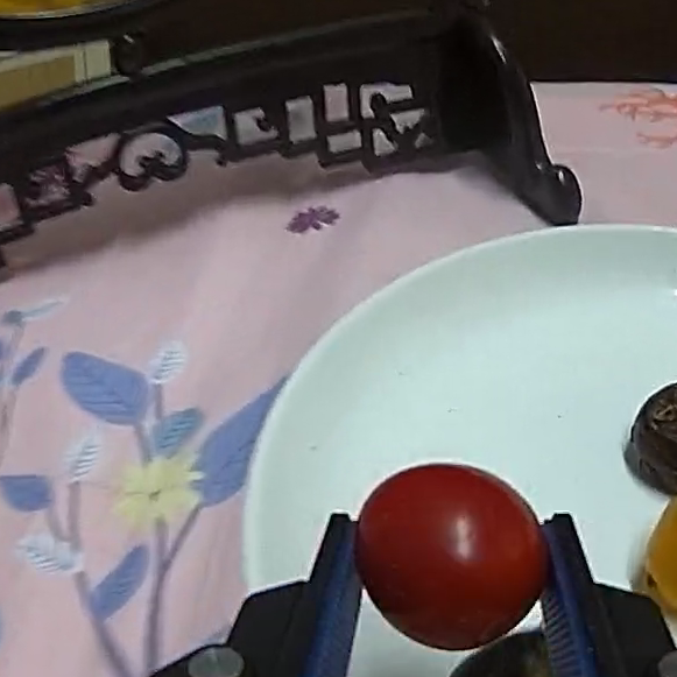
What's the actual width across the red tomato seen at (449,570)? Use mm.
It's about 30mm across.
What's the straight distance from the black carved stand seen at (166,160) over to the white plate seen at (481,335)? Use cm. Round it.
Roughly 19cm.
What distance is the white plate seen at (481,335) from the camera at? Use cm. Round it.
Close to 26cm.
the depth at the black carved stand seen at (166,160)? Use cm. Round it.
32cm, roughly.
